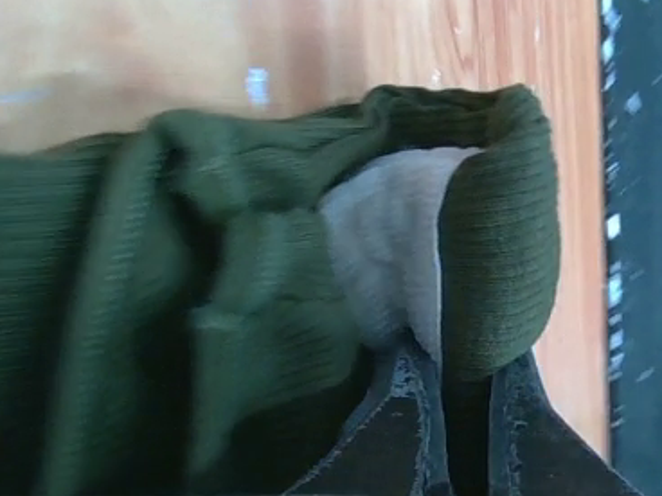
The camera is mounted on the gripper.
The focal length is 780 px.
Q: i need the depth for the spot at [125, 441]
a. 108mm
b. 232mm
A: a. 108mm
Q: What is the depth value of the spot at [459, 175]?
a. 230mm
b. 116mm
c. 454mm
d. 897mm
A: b. 116mm
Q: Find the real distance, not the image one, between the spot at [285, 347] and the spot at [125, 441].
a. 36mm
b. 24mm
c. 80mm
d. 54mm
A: b. 24mm
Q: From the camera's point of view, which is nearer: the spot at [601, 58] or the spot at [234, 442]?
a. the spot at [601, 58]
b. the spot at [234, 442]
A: b. the spot at [234, 442]
